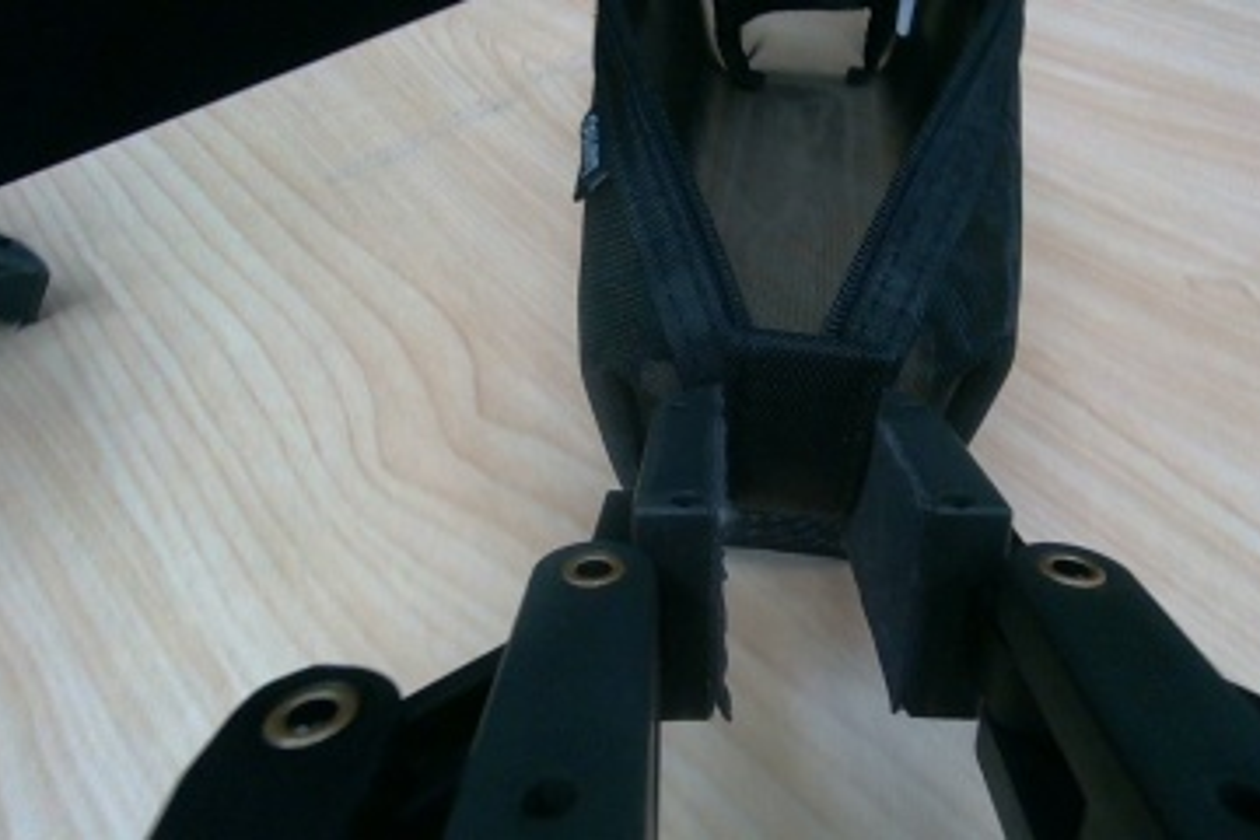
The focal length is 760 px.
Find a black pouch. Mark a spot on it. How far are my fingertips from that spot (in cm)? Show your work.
Where the fingertips would meet: at (773, 463), depth ≈ 11.2 cm
Black pouch: at (799, 183), depth ≈ 23.0 cm
Forward = object depth - fingertip depth = 23.0 - 11.2 = 11.8 cm
Right of the fingertips ≈ 1.7 cm
Down from the fingertips ≈ -7.8 cm
Distance = √(forward² + right² + down²) = √(11.8² + 1.7² + (-7.8)²) = 14.2 cm
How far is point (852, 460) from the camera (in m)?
0.10
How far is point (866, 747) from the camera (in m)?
0.14
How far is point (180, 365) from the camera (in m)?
0.20
